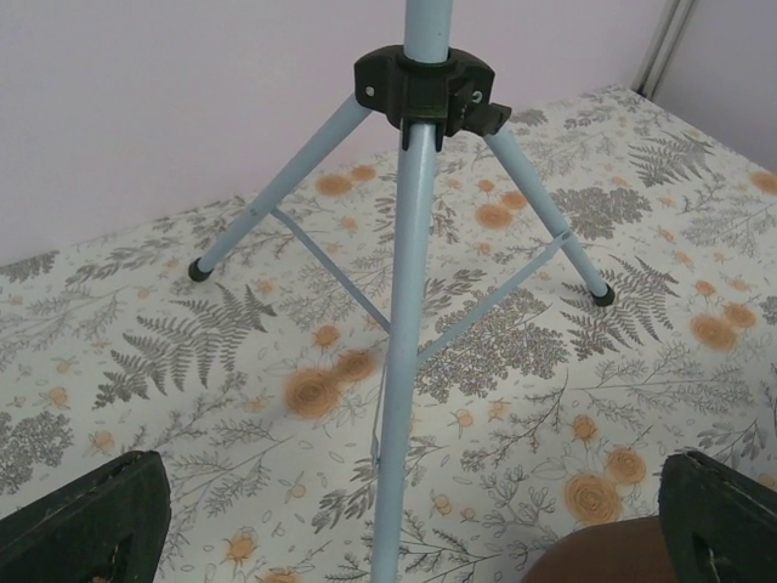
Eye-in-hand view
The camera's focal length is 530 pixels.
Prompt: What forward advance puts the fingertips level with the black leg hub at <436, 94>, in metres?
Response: 0.156 metres

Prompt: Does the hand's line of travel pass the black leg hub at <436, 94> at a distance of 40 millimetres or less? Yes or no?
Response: No

